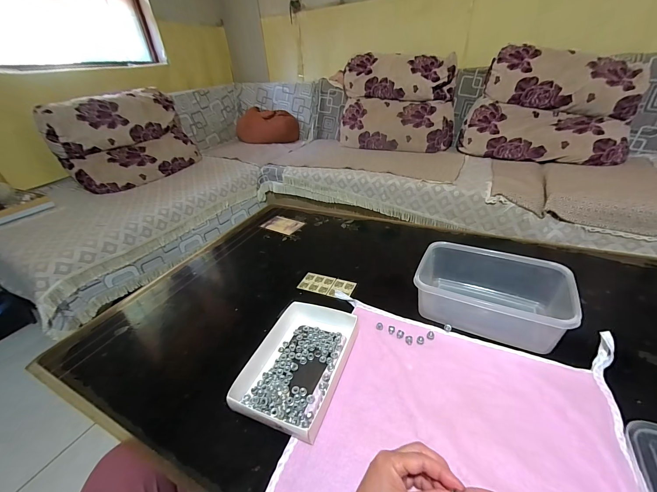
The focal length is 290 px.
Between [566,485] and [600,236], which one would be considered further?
[600,236]

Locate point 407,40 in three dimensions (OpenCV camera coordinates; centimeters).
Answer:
(46.9, -122.6, 170.3)

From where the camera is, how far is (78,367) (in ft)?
1.622

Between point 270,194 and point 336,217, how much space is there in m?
0.831

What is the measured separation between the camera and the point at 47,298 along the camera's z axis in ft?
2.462

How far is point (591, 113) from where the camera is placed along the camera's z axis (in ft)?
4.358

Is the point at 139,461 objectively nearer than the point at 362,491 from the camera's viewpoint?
No

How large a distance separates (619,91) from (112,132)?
2.159m

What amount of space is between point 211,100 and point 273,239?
1.507 m

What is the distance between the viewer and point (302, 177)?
1459 millimetres

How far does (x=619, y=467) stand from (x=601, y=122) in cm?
153.3

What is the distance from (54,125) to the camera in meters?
0.983

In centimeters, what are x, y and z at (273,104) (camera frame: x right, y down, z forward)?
(-37.9, -97.3, 196.7)

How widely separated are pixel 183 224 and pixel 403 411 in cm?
112.6

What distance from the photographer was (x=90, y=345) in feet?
1.748

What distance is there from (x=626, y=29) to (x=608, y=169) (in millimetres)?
879

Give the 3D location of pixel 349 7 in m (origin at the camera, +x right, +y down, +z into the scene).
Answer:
(0.126, -1.448, 1.734)

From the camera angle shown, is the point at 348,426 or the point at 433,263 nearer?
the point at 348,426

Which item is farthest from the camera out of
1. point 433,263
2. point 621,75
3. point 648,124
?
point 648,124

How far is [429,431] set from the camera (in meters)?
0.376

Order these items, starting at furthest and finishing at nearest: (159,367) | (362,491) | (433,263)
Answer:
(433,263) > (159,367) > (362,491)

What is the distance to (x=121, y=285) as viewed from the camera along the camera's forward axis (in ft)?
3.213

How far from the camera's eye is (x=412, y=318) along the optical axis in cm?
54.7
